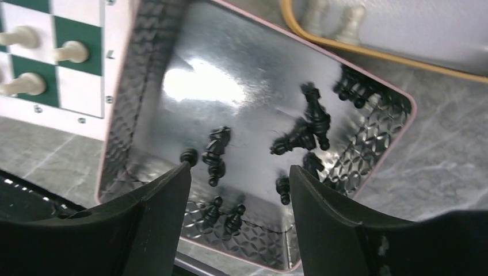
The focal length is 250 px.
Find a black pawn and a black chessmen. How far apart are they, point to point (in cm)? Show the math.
Black pawn: at (283, 180), depth ~ 22.5 cm
Black chessmen: at (219, 137), depth ~ 20.4 cm
Offset across the image ~ 6.8 cm
Depth offset = 22.5 - 20.4 = 2.1 cm
Total distance = sqrt(offset across the image**2 + depth offset**2) = sqrt(6.8**2 + 2.1**2) = 7.1 cm
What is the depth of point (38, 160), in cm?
23.7
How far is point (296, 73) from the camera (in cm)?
18.6
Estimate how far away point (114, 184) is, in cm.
20.9
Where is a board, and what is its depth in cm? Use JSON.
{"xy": [72, 108], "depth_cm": 21.0}
